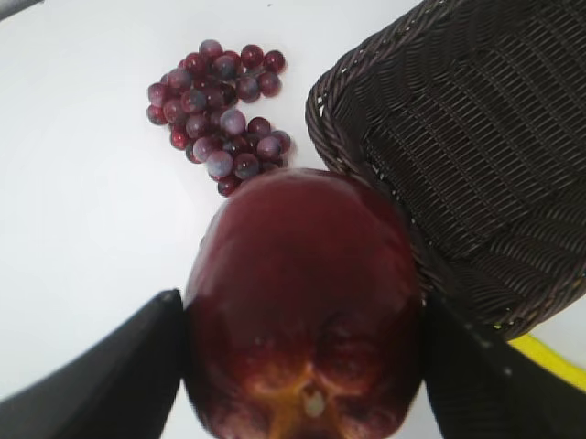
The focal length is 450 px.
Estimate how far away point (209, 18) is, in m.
0.382
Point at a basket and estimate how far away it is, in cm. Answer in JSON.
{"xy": [454, 112], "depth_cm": 35.3}
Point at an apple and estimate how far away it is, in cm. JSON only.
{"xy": [304, 294], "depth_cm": 9.8}
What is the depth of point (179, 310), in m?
0.111
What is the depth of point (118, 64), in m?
0.382
